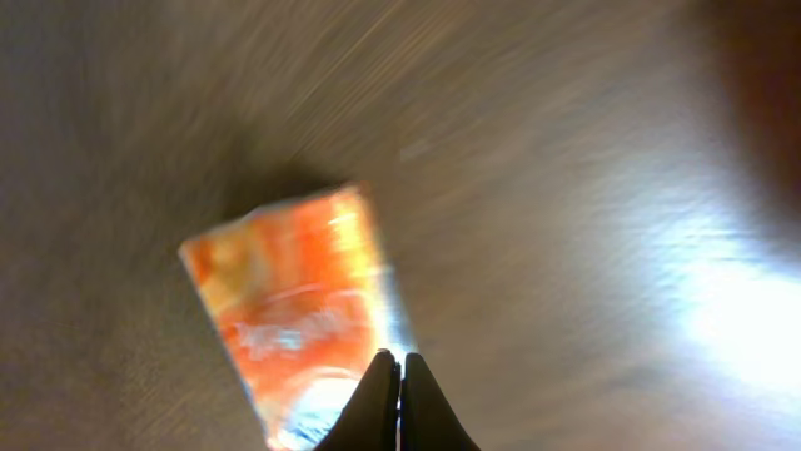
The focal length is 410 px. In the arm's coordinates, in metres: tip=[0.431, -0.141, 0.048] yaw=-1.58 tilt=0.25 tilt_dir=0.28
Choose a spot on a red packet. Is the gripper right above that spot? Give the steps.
Red packet: at (334, 318)
Spot straight below the gripper: (407, 295)
Offset right in the image ≈ -0.023 m
Offset up in the image ≈ -0.003 m
Image right, in the arm's axes = (cos(yaw), sin(yaw)) = (cos(-1.58), sin(-1.58)) = (-0.009, -1.000)
Image up, in the arm's axes = (-sin(yaw), cos(yaw)) = (1.000, -0.009)
Move = offset right × image right + offset up × image up = -0.023 × (-0.009, -1.000) + (-0.003) × (1.000, -0.009) = (-0.003, 0.023) m
New position = tip + move = (0.431, -0.141) + (-0.003, 0.023) = (0.428, -0.118) m
Length of the move = √((-0.003)² + 0.023²) = 0.023 m
Lined up (within 0.02 m)? 0.023 ≥ 0.02, so no
